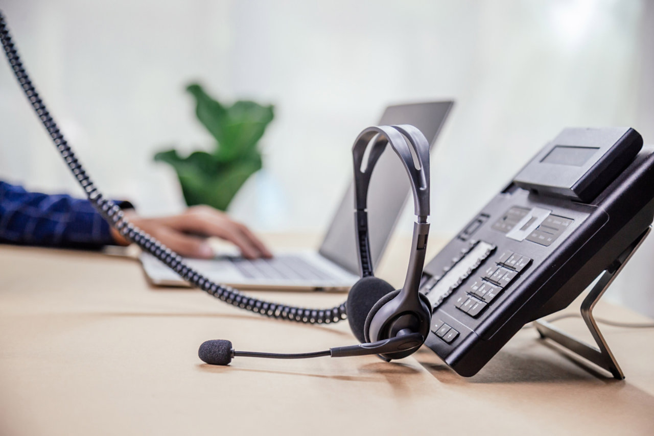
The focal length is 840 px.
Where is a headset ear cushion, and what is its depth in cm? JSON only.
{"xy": [386, 300], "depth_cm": 61.2}
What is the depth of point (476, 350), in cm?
60.0
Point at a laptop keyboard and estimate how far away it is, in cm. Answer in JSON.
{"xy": [280, 268], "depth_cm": 95.2}
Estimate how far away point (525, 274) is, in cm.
60.9
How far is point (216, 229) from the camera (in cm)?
100.2
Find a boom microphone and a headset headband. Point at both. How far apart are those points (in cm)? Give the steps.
Boom microphone: at (378, 347), depth ≈ 60.2 cm
Headset headband: at (416, 184), depth ≈ 57.2 cm
Difference in the image plane ≈ 11.8 cm
Depth difference = 60.2 - 57.2 = 3.0 cm
Distance = √(difference in the image plane² + depth difference²) = √(11.8² + 3.0²) = 12.2 cm
